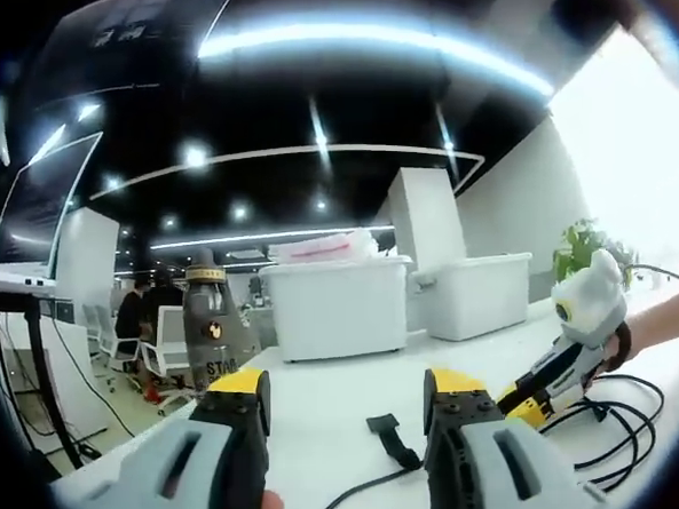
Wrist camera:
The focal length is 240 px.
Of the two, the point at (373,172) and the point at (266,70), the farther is the point at (373,172).
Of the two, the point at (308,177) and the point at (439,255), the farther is the point at (308,177).
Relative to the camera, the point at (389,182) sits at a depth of 395 centimetres.
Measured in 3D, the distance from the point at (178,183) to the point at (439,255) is 410 centimetres.
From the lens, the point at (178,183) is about 321 centimetres away.
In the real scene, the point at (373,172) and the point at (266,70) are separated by 235 centimetres, point to point.
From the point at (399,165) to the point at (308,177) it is 144 centimetres.
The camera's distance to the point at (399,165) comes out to 350 centimetres.
